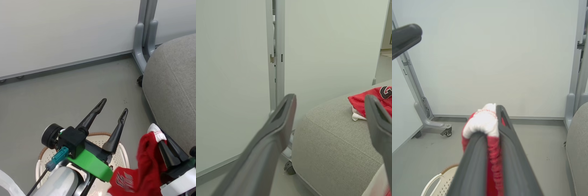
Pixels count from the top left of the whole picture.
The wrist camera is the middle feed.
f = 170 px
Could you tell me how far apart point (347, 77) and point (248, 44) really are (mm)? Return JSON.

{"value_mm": 693}

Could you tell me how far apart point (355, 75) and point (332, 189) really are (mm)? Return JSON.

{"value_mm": 871}

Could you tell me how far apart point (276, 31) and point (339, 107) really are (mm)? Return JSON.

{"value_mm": 402}

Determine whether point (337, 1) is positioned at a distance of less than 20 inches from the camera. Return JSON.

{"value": false}

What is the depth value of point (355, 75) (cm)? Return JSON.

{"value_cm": 117.5}

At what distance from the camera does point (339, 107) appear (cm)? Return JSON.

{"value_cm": 58.9}

